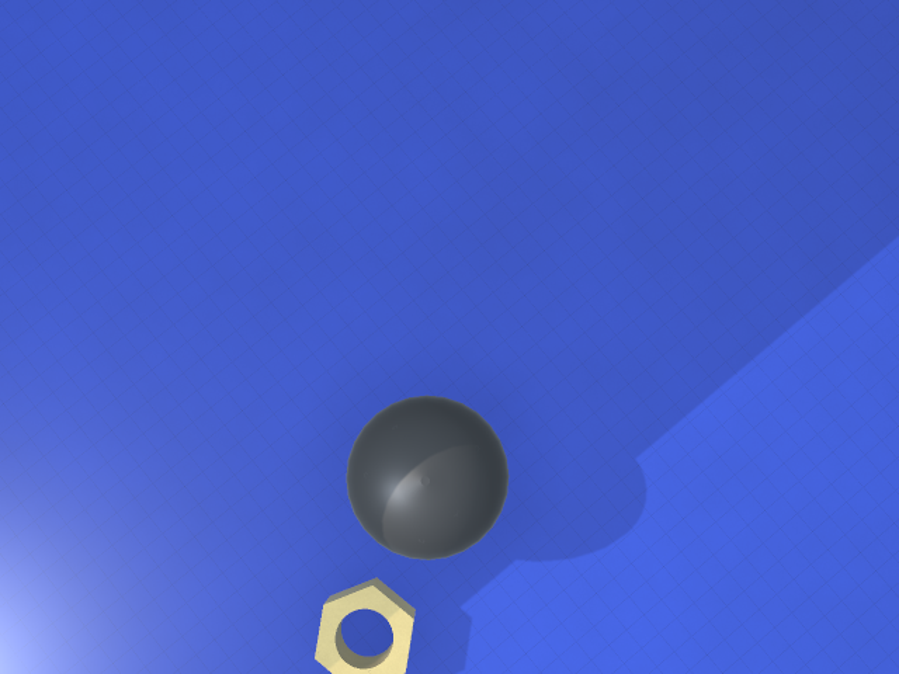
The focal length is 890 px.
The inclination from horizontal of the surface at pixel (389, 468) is 25°.
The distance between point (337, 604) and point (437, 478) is 0.083 metres.
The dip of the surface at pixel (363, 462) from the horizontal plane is 52°.
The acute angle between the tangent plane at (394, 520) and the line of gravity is 54°.
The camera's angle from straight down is 6°.
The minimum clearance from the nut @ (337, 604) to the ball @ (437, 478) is 0.020 metres.
